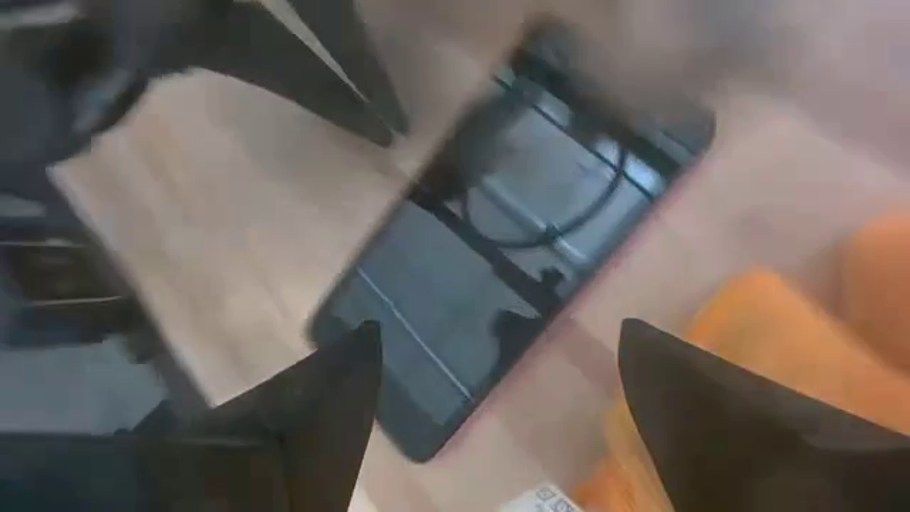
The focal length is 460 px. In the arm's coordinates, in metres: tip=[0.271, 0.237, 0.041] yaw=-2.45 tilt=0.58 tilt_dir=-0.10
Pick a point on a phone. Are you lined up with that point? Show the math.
Phone: pixel (498, 256)
Where the gripper would land: (550, 320)
Error right in the picture ≈ -0.018 m
Error up in the picture ≈ 0.022 m
Picture right, in the arm's axes = (cos(yaw), sin(yaw)) = (cos(-2.45), sin(-2.45)) = (-0.770, -0.638)
Picture up, in the arm's axes = (-sin(yaw), cos(yaw)) = (0.638, -0.770)
Move = error right × picture right + error up × picture up = -0.018 × (-0.770, -0.638) + 0.022 × (0.638, -0.770) = (0.028, -0.005) m
Target = tip + move = (0.271, 0.237) + (0.028, -0.005) = (0.299, 0.232) m
Distance to move = √(0.028² + (-0.005)²) = 0.028 m
Lined up (within 0.02 m)? 0.028 ≥ 0.02, so no
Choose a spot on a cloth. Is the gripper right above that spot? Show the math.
Cloth: pixel (768, 342)
Where the gripper would land: (550, 320)
Error right in the picture ≈ 0.062 m
Error up in the picture ≈ -0.003 m
Picture right, in the arm's axes = (cos(yaw), sin(yaw)) = (cos(-2.45), sin(-2.45)) = (-0.770, -0.638)
Picture up, in the arm's axes = (-sin(yaw), cos(yaw)) = (0.638, -0.770)
Move = error right × picture right + error up × picture up = 0.062 × (-0.770, -0.638) + (-0.003) × (0.638, -0.770) = (-0.050, -0.037) m
Target = tip + move = (0.271, 0.237) + (-0.050, -0.037) = (0.221, 0.200) m
Distance to move = √((-0.050)² + (-0.037)²) = 0.062 m
Lined up (within 0.02 m)? 0.062 ≥ 0.02, so no
